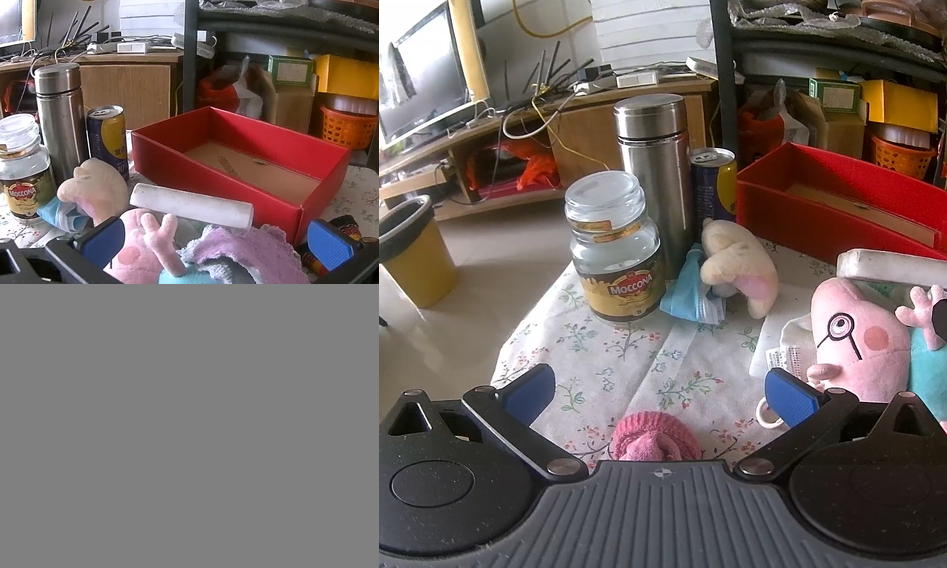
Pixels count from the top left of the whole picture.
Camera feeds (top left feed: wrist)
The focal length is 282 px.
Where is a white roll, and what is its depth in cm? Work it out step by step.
Pixel: (192, 205)
Endpoints: (189, 218), (194, 193)
Size in pixels = √((194 - 189)² + (218 - 193)²) = 25 px
Actual size ≈ 2.0 cm
Distance from the camera = focal length × actual size / size in pixels = 282 × 2.0 / 25 = 22.6 cm
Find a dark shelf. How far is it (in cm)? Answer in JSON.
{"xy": [290, 18], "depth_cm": 61.4}
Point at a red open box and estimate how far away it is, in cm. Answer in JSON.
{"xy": [237, 157], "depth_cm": 48.5}
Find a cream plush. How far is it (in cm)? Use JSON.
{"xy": [98, 187], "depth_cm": 27.8}
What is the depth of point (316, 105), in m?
0.848
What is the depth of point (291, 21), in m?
0.619
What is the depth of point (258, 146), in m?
0.483
